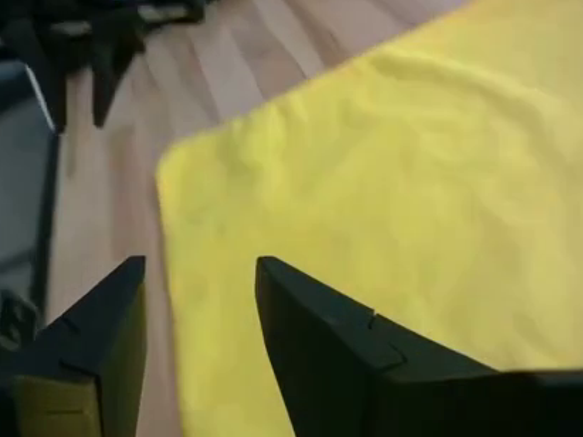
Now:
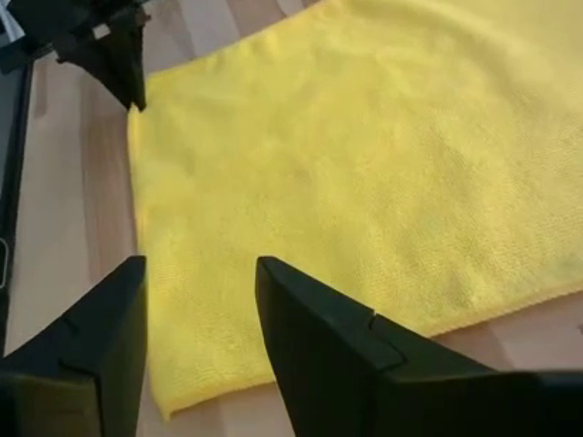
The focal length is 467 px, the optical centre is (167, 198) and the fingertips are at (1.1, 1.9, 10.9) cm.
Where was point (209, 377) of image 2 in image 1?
out of view
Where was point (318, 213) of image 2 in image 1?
[354, 282]
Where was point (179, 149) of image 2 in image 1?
[209, 214]
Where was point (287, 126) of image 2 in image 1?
[317, 190]
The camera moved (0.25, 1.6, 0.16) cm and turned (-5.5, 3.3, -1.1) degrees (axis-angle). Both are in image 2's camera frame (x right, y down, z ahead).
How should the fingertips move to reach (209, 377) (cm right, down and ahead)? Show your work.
In image 1: out of view, so can't triangulate
Estimated depth ~ 25.0 cm
Right of the camera = (x - centre x) * depth / focal length = (209 - 167) * 25.0 / 467 = 2.2 cm
Down from the camera = (y - centre y) * depth / focal length = (377 - 198) * 25.0 / 467 = 9.6 cm
Offset = (right, down, depth) - fingertips = (2.2, 9.6, 25.0) - (1.1, 1.9, 10.9) = (1.1, 7.7, 14.1) cm
Would the fingertips close on that exact spot? no
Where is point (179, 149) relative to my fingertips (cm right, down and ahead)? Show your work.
In image 1: (209, 214)
Lens distortion: small
Without the rotation = (209, 214) rotated by (5.5, -3.3, 1.1) degrees = (182, 170)
Disparity in y = 170 - 149 = 21 px
Pixels from centre = 170 - 198 = -28 px
Depth = (focal length * move down - pixels from centre * move ahead) / disparity = (467 * 1.6 - (-28) * 0.16) / 21 = (747.2 - (-4.48)) / 21 = 751.68 / 21 = 35.8 cm
Right of the camera = (x - centre x) * depth / focal length = (179 - 167) * 35.8 / 467 = 0.9 cm
Down from the camera = (y - centre y) * depth / focal length = (149 - 198) * 35.8 / 467 = -3.8 cm
Offset = (right, down, depth) - fingertips = (0.9, -3.8, 35.8) - (1.1, 1.9, 10.9) = (-0.2, -5.7, 24.9) cm
Would the fingertips close on that exact spot? no
